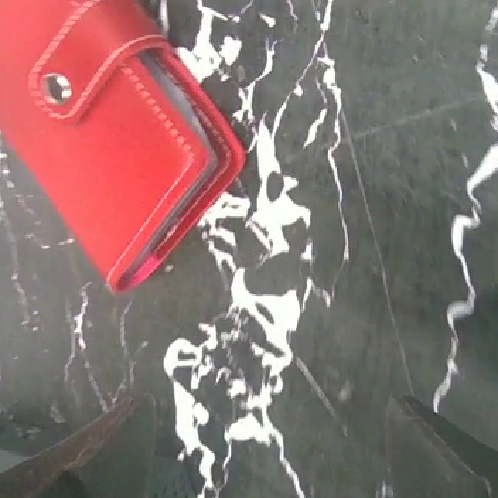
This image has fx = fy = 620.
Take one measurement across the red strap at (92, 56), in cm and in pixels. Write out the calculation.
True size ≈ 2.2 cm
Endpoints: (63, 25), (110, 76)
Size in the image = √((110 - 63)² + (76 - 25)²) = 69 px
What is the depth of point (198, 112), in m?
0.179
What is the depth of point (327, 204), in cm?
18.0
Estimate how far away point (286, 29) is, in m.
0.168
